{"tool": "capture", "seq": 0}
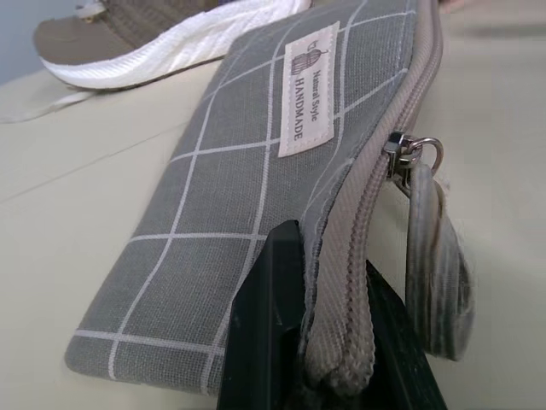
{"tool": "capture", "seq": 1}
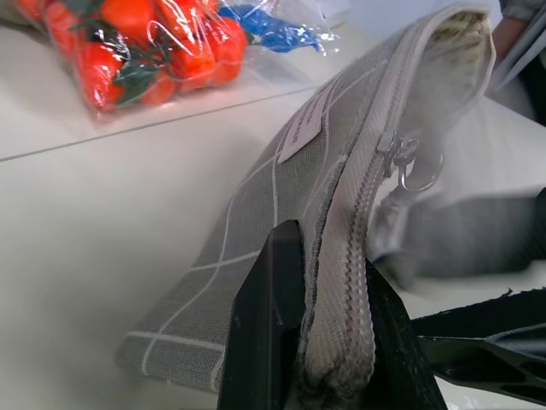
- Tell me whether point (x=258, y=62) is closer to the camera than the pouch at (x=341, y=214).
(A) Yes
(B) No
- B
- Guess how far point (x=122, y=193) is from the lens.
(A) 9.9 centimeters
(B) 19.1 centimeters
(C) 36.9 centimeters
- B
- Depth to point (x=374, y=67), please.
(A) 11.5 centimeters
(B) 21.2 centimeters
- A
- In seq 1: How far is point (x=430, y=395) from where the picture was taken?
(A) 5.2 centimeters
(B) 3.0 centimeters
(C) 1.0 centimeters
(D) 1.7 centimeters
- A
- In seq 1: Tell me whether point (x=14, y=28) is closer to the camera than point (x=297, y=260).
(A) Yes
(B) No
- B
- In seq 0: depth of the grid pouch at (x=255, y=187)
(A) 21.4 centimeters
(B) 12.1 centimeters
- B
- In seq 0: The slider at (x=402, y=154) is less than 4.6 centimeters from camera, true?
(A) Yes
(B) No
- B
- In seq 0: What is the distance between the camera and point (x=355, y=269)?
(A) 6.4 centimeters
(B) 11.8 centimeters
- A
